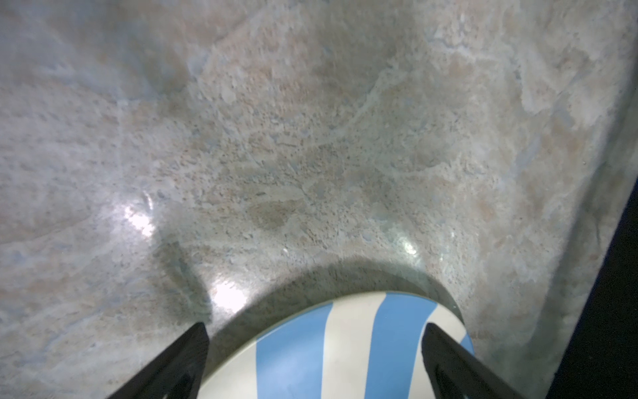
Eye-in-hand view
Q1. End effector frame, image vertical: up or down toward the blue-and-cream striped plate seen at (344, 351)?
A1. down

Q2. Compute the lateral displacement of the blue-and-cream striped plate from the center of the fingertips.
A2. 1.6 centimetres right

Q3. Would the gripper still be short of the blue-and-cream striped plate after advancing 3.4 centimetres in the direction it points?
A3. no

